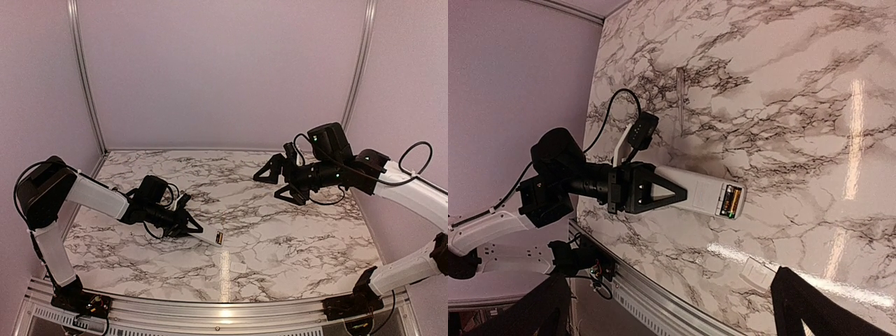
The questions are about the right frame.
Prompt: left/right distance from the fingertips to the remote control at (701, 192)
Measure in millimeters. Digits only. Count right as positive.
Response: 47

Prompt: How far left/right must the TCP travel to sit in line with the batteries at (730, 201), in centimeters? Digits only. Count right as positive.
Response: 8.6

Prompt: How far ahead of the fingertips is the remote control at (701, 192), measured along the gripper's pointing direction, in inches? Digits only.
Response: 8.6

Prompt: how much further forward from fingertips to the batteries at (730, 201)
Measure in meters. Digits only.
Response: 0.206

